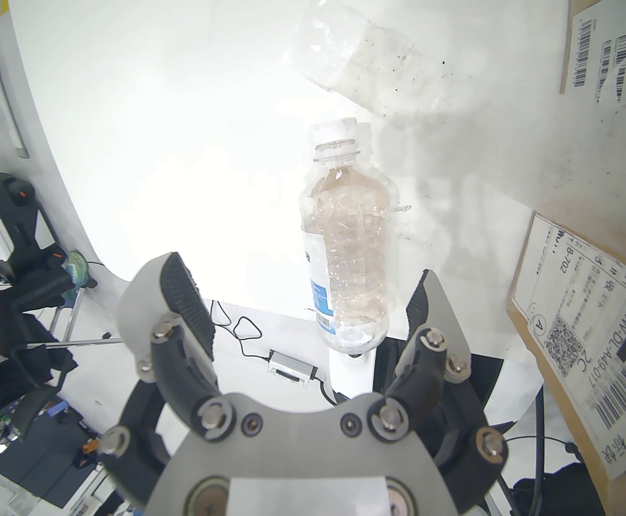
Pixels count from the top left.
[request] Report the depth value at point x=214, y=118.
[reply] 20.1 cm
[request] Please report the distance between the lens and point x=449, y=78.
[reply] 14.4 cm
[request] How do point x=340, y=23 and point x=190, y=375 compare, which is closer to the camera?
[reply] point x=190, y=375
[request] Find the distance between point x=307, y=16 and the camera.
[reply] 14.8 cm
